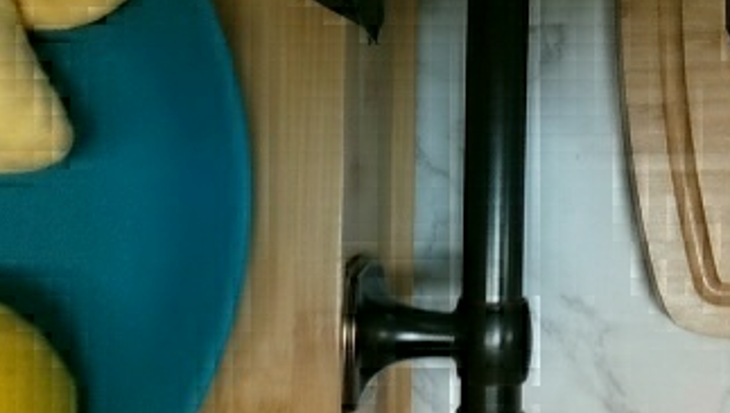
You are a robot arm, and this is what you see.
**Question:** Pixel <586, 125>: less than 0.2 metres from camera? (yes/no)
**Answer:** no

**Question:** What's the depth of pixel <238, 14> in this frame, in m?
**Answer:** about 0.209 metres

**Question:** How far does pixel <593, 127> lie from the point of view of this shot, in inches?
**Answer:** about 12.3 inches

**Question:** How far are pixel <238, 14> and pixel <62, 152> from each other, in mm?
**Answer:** about 63 millimetres

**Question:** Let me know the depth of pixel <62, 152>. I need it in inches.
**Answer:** about 7.9 inches

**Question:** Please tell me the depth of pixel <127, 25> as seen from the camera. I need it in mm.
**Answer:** about 211 millimetres

